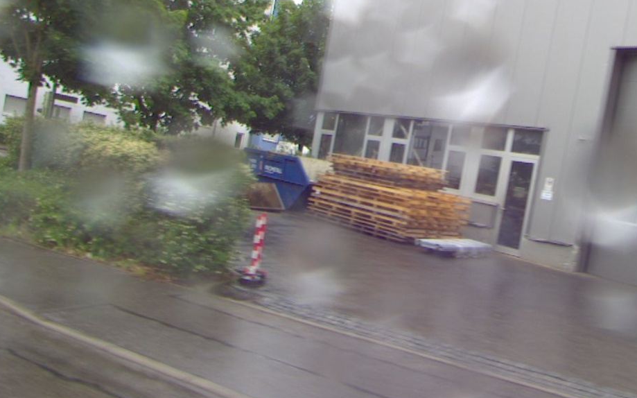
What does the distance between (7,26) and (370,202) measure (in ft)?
28.0

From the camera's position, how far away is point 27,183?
1257 cm

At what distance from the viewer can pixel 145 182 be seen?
1031cm

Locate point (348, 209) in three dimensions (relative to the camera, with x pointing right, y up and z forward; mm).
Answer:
(794, -235, 17260)

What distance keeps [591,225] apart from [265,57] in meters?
16.9

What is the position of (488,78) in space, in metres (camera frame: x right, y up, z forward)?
(4.50, 3.07, 17.68)

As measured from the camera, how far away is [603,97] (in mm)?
14851

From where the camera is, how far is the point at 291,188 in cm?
1975

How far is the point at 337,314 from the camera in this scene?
7.81m

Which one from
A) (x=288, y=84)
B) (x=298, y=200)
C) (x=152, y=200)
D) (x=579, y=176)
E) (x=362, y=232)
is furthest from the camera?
(x=288, y=84)

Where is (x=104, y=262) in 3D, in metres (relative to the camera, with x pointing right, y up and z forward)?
(-2.80, -0.81, 9.60)

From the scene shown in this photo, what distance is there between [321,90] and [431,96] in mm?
5455

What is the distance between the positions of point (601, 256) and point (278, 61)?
16.5 metres

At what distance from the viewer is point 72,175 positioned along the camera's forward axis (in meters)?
13.7

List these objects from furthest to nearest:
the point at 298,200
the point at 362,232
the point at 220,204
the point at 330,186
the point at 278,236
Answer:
the point at 298,200 > the point at 330,186 > the point at 362,232 > the point at 278,236 > the point at 220,204

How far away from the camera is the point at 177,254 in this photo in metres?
8.70

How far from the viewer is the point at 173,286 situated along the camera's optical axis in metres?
8.50

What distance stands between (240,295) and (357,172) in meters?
9.07

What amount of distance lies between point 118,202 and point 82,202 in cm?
60

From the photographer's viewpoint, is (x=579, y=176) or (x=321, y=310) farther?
(x=579, y=176)

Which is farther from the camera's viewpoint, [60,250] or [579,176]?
[579,176]

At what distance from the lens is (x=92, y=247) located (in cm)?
1029
